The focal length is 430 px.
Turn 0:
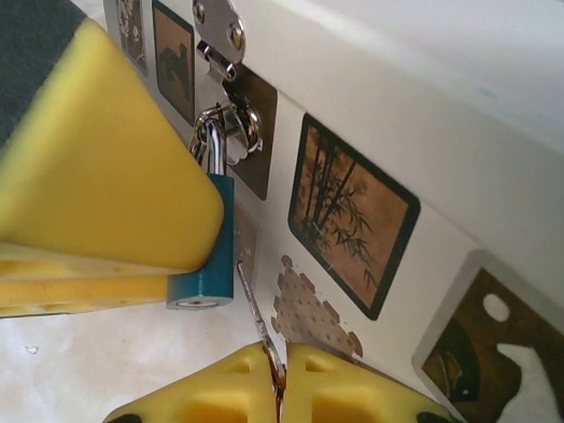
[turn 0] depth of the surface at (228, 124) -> 98 mm
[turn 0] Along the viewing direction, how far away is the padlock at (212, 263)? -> 78 mm
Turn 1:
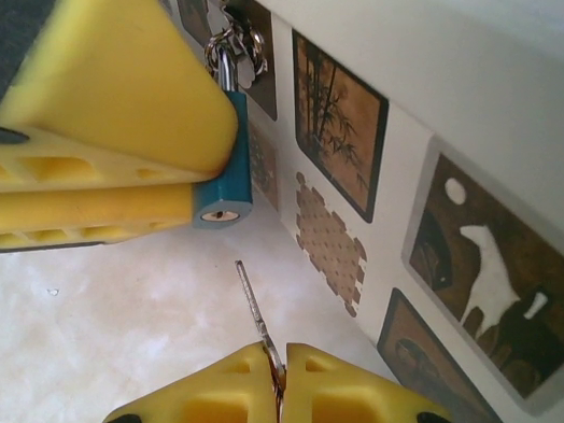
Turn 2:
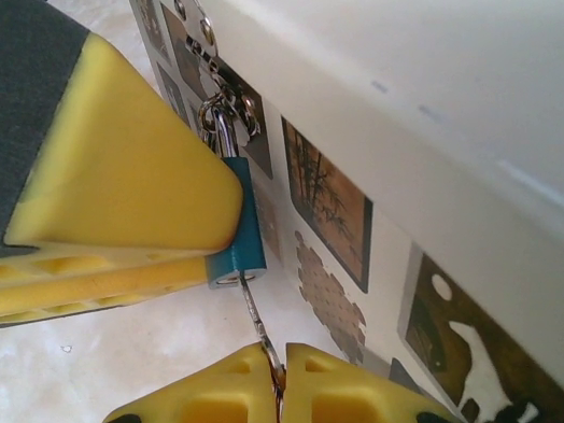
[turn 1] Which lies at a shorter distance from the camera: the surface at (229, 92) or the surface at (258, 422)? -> The surface at (258, 422)
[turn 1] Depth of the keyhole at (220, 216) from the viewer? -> 93 mm
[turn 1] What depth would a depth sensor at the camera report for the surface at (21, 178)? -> 67 mm
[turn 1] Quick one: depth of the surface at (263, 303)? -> 169 mm
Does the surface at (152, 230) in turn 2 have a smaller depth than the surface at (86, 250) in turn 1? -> Yes
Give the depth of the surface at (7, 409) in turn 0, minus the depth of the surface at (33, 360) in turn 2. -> -28 mm
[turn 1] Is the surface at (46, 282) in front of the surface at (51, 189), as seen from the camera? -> No
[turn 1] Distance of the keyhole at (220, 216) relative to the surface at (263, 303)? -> 84 mm
